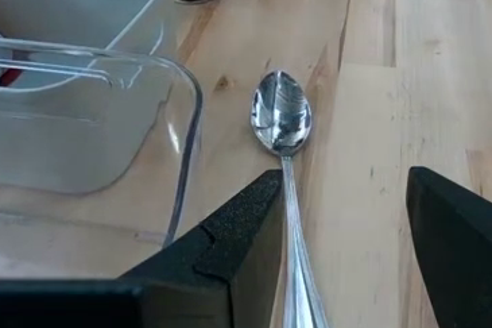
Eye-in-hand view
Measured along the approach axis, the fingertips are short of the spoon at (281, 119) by 0.157 m.
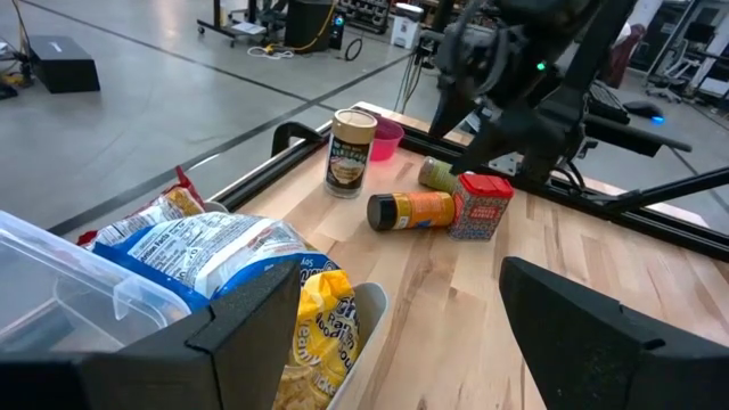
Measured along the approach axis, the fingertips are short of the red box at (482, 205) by 0.349 m.
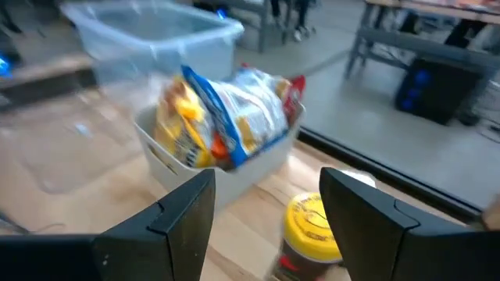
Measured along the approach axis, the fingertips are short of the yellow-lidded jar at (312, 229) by 0.038 m.
